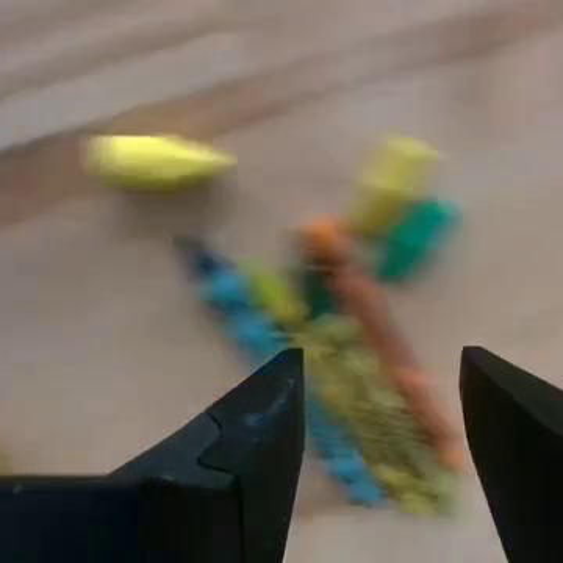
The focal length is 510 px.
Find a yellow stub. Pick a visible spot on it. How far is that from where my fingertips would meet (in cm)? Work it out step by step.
Where the fingertips would meet: pixel (388, 374), depth ≈ 11.0 cm
Yellow stub: pixel (155, 160), depth ≈ 10.8 cm
Forward = object depth - fingertip depth = 10.8 - 11.0 = -0.2 cm
Right of the fingertips ≈ -5.0 cm
Down from the fingertips ≈ -4.6 cm
Straight-line distance = √(forward² + right² + down²) = √((-0.2)² + (-5.0)² + (-4.6)²) = 6.8 cm
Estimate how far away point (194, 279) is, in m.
0.122
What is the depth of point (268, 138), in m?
0.116
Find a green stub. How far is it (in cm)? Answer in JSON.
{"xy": [415, 236], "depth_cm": 13.0}
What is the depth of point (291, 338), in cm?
13.2
